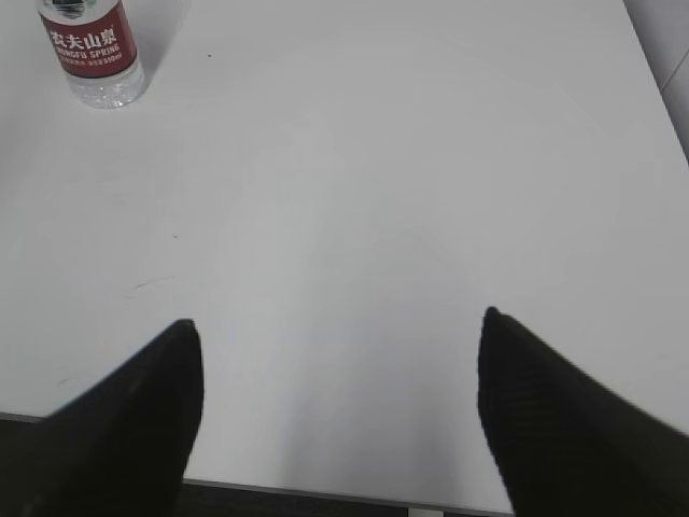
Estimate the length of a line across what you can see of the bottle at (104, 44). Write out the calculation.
Physical size ~ 6.1 cm
Opposite edges: (58, 60), (132, 35)
Apparent size = sqrt((132 - 58)**2 + (60 - 35)**2) = 78 px
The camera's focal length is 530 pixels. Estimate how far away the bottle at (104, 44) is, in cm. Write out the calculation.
Depth = focal length * physical size / apparent size = 530 * 6.1 / 78 = 41.4 cm
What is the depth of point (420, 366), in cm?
34.3
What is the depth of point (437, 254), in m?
0.394
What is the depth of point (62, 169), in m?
0.423
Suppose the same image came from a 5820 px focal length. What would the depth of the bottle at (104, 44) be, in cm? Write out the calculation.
Depth = focal length * physical size / apparent size = 5820 * 6.1 / 78 = 455.2 cm
